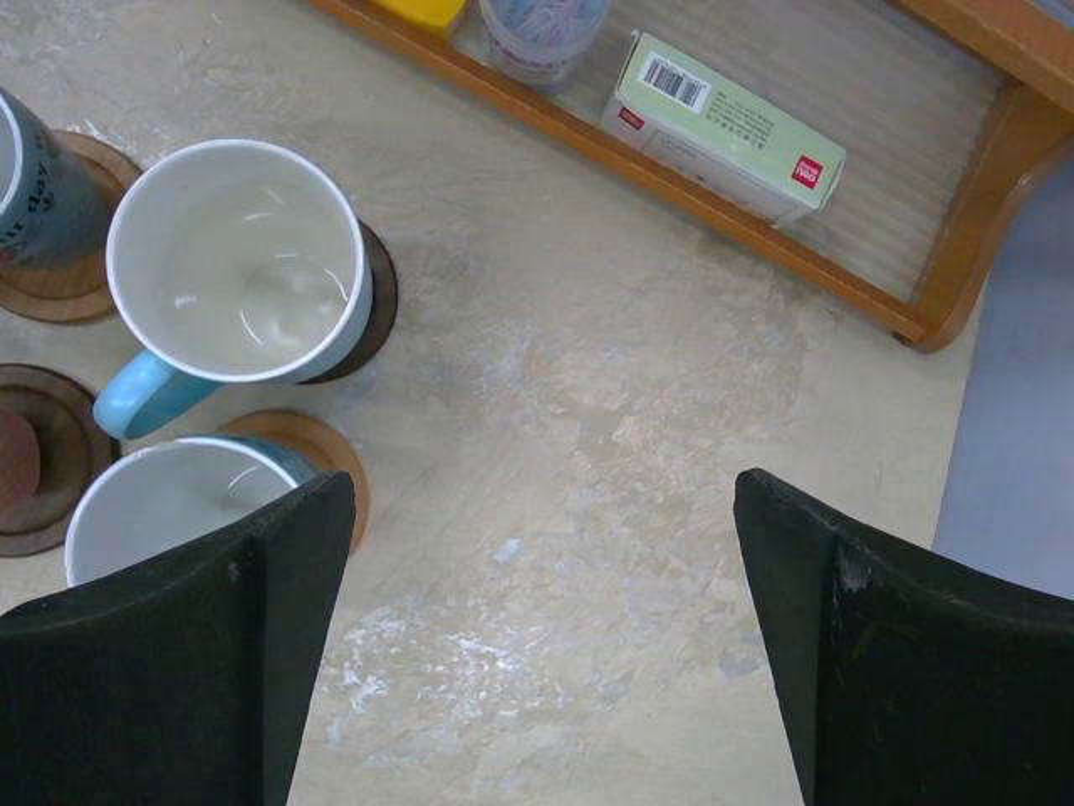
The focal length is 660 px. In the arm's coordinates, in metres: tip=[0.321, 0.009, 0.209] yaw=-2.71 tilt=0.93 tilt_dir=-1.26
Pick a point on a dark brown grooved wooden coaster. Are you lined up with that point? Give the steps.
Dark brown grooved wooden coaster: at (57, 407)
Where the gripper would land if it went straight down: (487, 454)
Gap right in the image: about -0.202 m
Gap up in the image: about 0.025 m
Image right, in the arm's axes = (cos(yaw), sin(yaw)) = (cos(-2.71), sin(-2.71)) = (-0.908, -0.418)
Image up, in the arm's axes = (-sin(yaw), cos(yaw)) = (0.418, -0.908)
Move = gap right * image right + gap up * image up = -0.202 * (-0.908, -0.418) + 0.025 * (0.418, -0.908) = (0.194, 0.062) m
Target = tip + move = (0.321, 0.009) + (0.194, 0.062) = (0.515, 0.071) m
Length of the move = sqrt(0.194^2 + 0.062^2) = 0.204 m
Lined up (within 0.02 m)? 0.204 >= 0.02, so no
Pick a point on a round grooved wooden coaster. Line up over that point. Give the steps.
Round grooved wooden coaster: at (326, 449)
Where the gripper would land if it went straight down: (487, 454)
Gap right in the image: about -0.080 m
Gap up in the image: about 0.004 m
Image right, in the arm's axes = (cos(yaw), sin(yaw)) = (cos(-2.71), sin(-2.71)) = (-0.908, -0.418)
Image up, in the arm's axes = (-sin(yaw), cos(yaw)) = (0.418, -0.908)
Move = gap right * image right + gap up * image up = -0.080 * (-0.908, -0.418) + 0.004 * (0.418, -0.908) = (0.074, 0.030) m
Target = tip + move = (0.321, 0.009) + (0.074, 0.030) = (0.395, 0.039) m
Length of the move = sqrt(0.074^2 + 0.030^2) = 0.080 m
Already lined up (within 0.02 m)? 0.080 >= 0.02, so no
